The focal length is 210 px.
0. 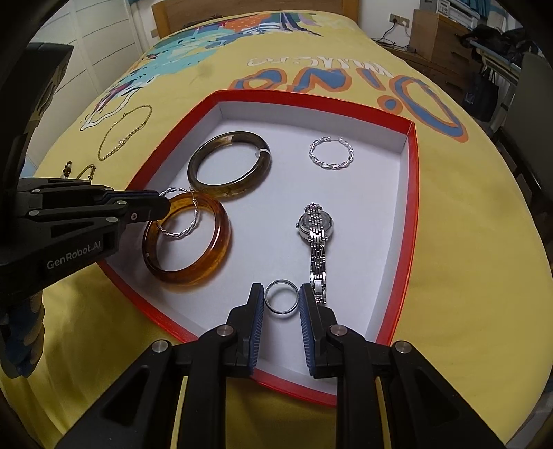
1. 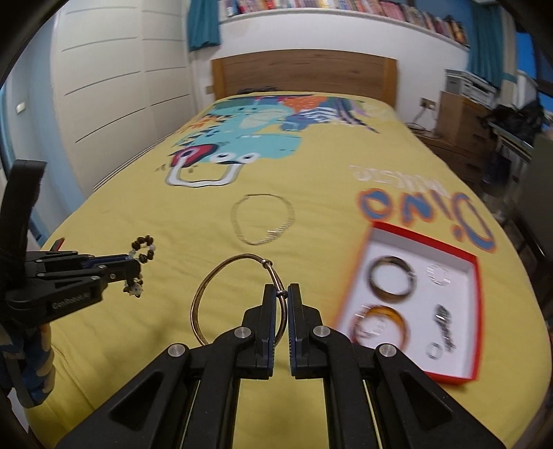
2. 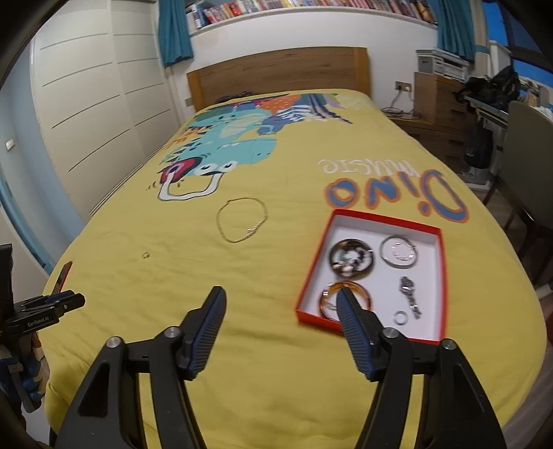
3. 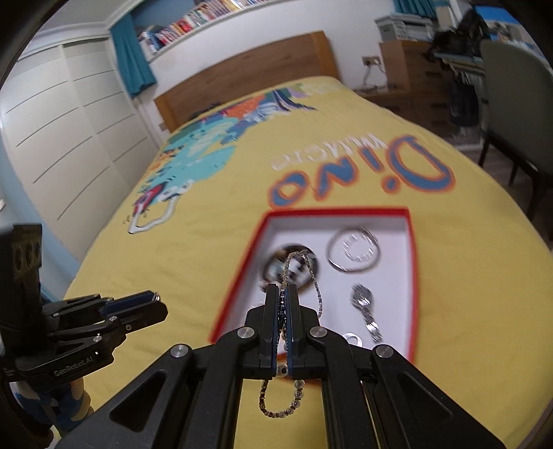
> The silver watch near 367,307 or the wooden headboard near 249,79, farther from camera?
The wooden headboard
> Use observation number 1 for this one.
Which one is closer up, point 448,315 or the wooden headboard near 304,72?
Point 448,315
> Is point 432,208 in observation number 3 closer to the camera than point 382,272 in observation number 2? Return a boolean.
True
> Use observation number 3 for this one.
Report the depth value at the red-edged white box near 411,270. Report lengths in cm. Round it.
20 cm
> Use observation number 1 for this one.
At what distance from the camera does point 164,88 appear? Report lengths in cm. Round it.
120 cm
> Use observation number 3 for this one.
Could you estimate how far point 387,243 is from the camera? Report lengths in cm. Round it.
25 cm
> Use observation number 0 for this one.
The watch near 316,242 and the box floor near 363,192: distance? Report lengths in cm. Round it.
6 cm
